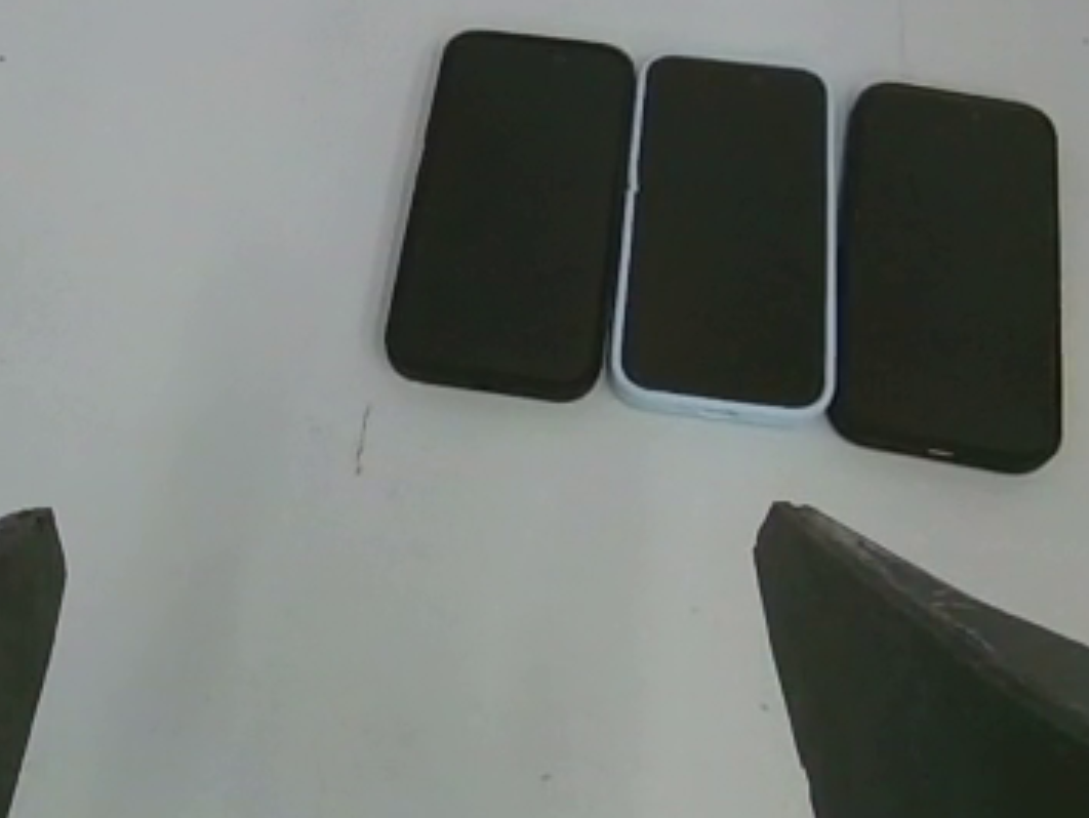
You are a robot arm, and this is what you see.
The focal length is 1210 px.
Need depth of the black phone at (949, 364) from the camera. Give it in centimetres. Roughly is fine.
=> Roughly 41 centimetres
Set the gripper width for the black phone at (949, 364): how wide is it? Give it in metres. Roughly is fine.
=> Roughly 0.08 metres
